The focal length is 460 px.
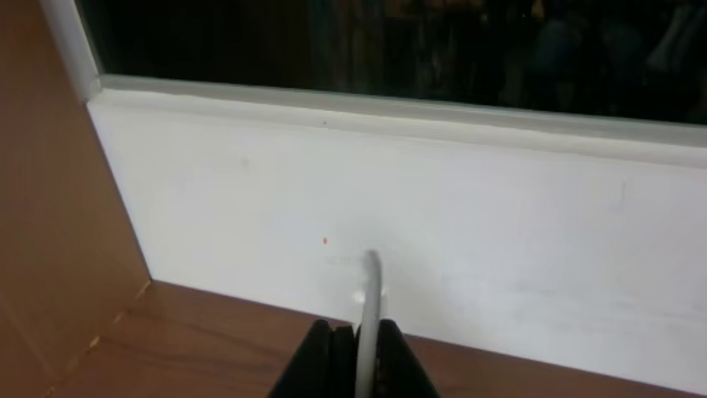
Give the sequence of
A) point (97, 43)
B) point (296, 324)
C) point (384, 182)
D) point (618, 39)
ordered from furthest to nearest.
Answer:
1. point (296, 324)
2. point (97, 43)
3. point (384, 182)
4. point (618, 39)

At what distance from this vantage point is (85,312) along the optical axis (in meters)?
0.72

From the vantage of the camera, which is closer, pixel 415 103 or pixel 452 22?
pixel 452 22

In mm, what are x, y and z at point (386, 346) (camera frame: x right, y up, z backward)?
(6, -25, -80)

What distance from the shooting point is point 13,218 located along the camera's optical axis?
0.57 metres

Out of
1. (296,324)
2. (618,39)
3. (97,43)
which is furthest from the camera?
(296,324)

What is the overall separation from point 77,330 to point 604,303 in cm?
75.9

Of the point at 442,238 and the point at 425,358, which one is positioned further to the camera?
the point at 425,358

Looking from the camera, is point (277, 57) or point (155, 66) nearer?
point (277, 57)

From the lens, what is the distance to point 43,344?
65.5cm

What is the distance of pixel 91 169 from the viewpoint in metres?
0.68

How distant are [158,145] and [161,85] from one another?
85 mm

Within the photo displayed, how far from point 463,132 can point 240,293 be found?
48.6 centimetres

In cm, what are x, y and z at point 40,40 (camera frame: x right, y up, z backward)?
(-39.0, 19.7, -56.3)

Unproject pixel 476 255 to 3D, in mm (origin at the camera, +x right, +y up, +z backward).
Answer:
(163, -74, -615)

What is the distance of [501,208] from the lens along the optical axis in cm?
56.3

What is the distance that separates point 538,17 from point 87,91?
59.9cm

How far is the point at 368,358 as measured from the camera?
82mm

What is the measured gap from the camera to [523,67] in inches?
20.79

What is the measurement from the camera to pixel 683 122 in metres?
0.51

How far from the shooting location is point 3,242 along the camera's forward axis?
56.9 cm

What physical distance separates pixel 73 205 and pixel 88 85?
0.17m

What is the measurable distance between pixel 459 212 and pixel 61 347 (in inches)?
23.99
